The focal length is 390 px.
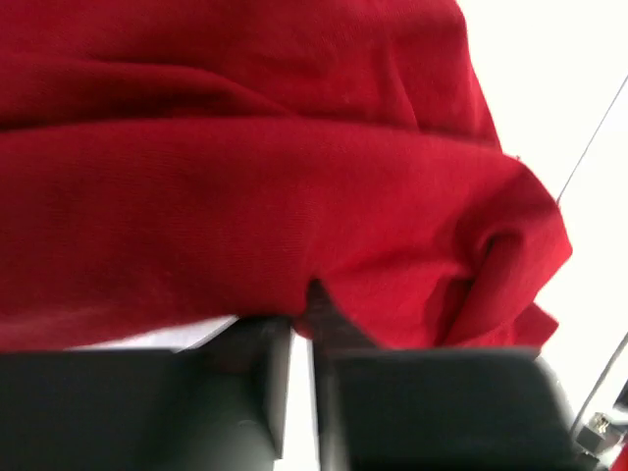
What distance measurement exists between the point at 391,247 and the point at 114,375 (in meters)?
0.14

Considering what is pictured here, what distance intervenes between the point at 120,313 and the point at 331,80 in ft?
0.32

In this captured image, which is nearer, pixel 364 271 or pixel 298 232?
pixel 298 232

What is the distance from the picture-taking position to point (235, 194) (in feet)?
0.35

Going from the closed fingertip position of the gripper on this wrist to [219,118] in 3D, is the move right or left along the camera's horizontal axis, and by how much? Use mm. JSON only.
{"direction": "left", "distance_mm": 21}

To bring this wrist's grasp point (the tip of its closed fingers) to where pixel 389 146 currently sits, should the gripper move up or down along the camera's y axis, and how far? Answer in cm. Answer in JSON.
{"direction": "up", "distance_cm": 5.0}

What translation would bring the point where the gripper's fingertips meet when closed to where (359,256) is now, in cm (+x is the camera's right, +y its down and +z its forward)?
(2.3, -1.0, 0.2)

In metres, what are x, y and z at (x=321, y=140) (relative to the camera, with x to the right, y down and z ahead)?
(0.001, -0.031, 0.120)

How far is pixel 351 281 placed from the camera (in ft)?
0.51

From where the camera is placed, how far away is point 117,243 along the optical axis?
0.325ft

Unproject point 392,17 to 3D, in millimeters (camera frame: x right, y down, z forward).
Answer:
(26, -77, 131)

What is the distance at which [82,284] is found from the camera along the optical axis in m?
0.10

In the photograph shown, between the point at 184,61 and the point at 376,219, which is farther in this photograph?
the point at 376,219

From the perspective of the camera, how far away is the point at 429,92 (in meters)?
0.15

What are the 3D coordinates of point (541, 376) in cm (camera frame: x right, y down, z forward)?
(2.0, 1.2, 3.3)

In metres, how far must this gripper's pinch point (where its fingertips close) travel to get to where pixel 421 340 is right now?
0.08

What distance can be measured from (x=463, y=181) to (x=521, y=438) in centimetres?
15.3

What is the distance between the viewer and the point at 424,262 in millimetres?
174

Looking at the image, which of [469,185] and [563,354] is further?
[563,354]

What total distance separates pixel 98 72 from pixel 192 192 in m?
0.04

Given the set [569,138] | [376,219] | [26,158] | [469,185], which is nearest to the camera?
[26,158]

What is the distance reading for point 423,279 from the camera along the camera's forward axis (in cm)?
17.8

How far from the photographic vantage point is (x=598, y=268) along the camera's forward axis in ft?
1.29

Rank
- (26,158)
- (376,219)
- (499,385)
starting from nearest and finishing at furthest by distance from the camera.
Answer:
(499,385) → (26,158) → (376,219)

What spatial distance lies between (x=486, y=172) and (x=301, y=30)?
0.349 ft

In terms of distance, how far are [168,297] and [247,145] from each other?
4.9cm

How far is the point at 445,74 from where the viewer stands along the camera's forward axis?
15.2cm
